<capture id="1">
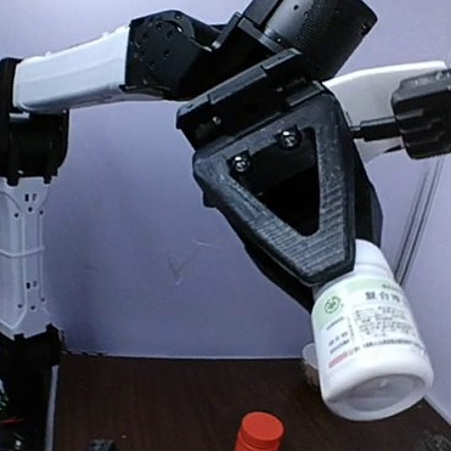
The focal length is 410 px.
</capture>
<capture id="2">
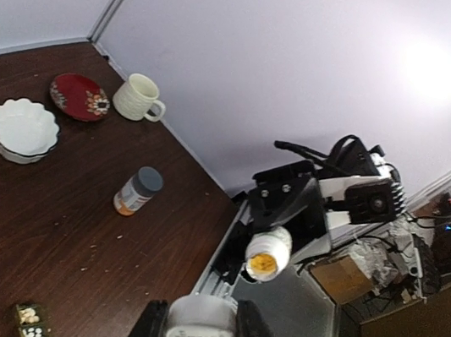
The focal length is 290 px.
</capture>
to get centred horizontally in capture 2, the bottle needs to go right.
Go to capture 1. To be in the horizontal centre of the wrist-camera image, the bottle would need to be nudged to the left.
